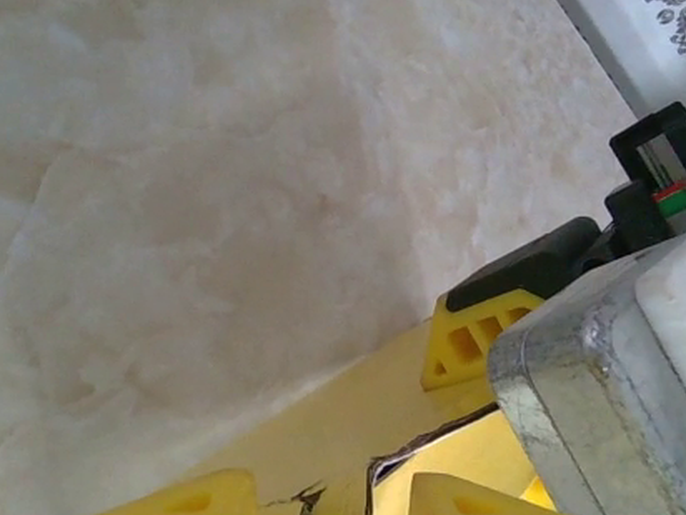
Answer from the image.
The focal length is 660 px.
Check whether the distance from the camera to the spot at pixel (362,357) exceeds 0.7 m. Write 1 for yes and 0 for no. 0
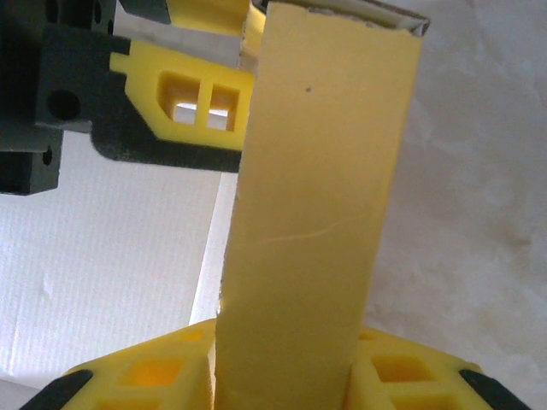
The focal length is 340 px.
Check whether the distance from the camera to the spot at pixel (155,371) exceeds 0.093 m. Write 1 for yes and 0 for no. 0
